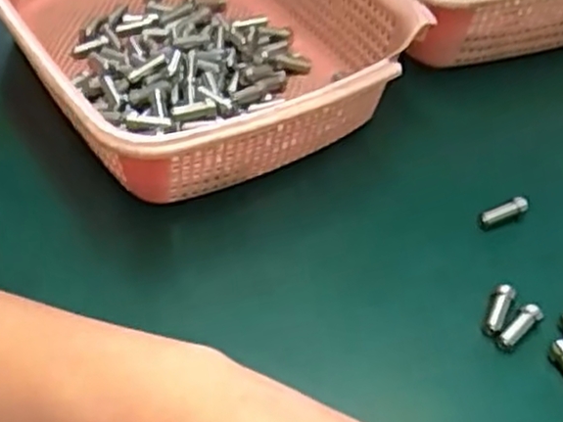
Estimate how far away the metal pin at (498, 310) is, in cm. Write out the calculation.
Edge pixels: (506, 284), (489, 337)
Actual size ≈ 2.7 cm
Size in pixels = √((506 − 489)² + (337 − 284)²) = 56 px
Focal length ≈ 760 px
Distance from the camera = focal length × actual size / size in pixels = 760 × 2.7 / 56 = 36.6 cm
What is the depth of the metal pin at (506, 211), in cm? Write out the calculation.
Edge pixels: (479, 225), (528, 202)
Actual size ≈ 3.0 cm
Size in pixels = √((528 − 479)² + (225 − 202)²) = 54 px
Distance from the camera = focal length × actual size / size in pixels = 760 × 3.0 / 54 = 42.2 cm
